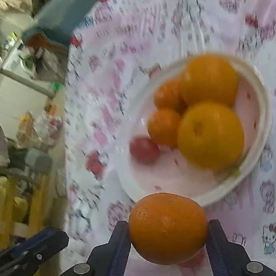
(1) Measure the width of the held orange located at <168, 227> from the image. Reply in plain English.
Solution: About 4.0 cm, judging by the image.
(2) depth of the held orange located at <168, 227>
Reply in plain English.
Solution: I'd say 10.2 cm.
